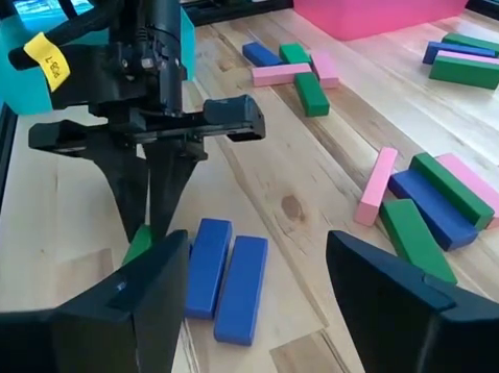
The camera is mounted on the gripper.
Tell me whether the small green block at (307, 84) is above or below the gripper axis in the wrist view, and how far. Roughly is fine. Use a full sentence. Measured in the wrist cam image, the small green block at (307, 84)'s vertical distance from the end effector's aim line is 1 inch up.
Relative to the TCP, is the small green block at (307, 84) off to the right? Yep.
How far to the side of the end effector does the pink block at (377, 184) lie? Roughly is fine. Use a full sentence. The lateral offset of the pink block at (377, 184) from the gripper fingertips is 4 inches to the right.
Would a 30 inches advance of the TCP along its approach vector fall short of the small green block at (307, 84)? Nope.
